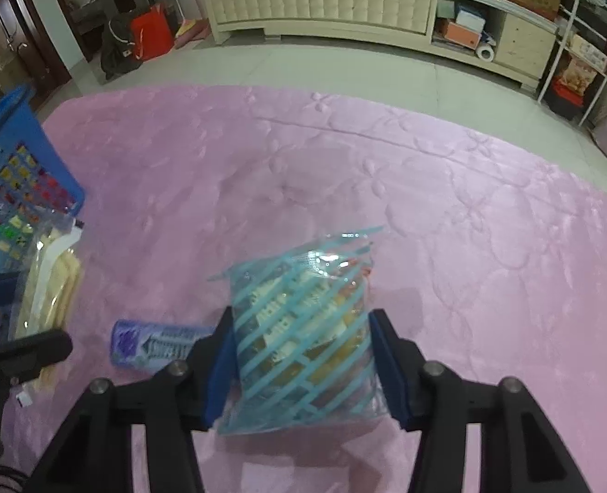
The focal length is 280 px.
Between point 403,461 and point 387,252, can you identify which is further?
point 387,252

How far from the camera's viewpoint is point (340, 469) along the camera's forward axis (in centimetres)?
11.6

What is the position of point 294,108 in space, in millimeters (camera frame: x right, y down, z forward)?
(-9, -126, 236)

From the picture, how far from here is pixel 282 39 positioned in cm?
113.1

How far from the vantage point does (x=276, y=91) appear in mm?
251

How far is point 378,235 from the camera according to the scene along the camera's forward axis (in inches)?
6.85

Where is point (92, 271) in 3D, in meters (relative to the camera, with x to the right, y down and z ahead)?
(-0.171, 0.021, 0.182)

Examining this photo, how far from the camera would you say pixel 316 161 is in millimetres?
204

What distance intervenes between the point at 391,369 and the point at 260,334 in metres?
0.052

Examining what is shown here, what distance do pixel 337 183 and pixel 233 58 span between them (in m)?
1.284

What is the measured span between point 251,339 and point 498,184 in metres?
0.208

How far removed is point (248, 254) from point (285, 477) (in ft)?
0.453

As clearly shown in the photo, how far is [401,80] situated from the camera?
905mm

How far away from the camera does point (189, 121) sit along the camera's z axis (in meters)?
0.245

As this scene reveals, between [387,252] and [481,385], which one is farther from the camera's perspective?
[387,252]

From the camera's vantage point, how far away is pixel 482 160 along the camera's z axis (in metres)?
0.193

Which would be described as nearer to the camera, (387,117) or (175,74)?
(387,117)
